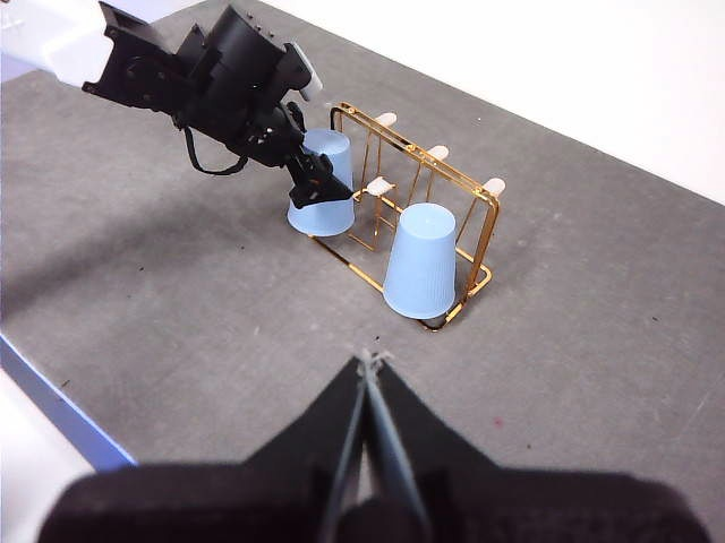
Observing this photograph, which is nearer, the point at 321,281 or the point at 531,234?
the point at 321,281

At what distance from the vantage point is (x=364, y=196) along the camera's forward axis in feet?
2.390

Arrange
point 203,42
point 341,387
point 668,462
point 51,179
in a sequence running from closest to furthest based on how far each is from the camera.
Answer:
point 341,387
point 203,42
point 668,462
point 51,179

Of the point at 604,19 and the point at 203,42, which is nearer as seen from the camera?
the point at 203,42

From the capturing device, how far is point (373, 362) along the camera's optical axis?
4.98 inches

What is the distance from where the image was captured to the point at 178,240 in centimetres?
65.4

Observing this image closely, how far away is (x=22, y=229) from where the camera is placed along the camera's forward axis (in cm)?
64.4

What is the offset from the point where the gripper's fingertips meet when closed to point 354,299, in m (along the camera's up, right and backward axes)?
(-0.010, -0.021, -0.485)

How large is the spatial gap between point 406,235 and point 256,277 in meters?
0.222

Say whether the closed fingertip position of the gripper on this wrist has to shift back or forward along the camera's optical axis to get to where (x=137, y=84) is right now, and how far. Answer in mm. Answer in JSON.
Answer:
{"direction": "forward", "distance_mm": 275}

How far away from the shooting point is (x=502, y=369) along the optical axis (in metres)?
0.573

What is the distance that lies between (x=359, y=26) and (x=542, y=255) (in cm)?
57.9

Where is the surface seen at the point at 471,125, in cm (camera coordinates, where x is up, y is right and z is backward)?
(24.1, 16.6, -85.0)

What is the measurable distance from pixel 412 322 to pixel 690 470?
319 mm

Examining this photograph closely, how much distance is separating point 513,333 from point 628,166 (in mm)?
394

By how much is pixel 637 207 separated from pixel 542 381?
0.348 m

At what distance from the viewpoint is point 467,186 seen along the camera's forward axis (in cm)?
50.8

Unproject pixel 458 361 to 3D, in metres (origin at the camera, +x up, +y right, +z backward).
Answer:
(-0.104, 0.098, -0.576)

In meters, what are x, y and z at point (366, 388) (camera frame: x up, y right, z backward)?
(-0.025, -0.001, -0.109)

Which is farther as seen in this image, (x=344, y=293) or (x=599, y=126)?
(x=599, y=126)

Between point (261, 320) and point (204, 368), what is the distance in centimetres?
8.1

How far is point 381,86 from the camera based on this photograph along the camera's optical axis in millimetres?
901

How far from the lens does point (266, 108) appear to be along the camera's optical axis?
46.3cm

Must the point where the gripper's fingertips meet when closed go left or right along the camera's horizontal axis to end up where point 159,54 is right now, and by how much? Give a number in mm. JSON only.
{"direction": "left", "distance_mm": 168}

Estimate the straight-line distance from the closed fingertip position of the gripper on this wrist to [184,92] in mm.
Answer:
379

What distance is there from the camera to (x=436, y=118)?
0.854 m

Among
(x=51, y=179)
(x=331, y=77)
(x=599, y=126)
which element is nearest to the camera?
(x=51, y=179)
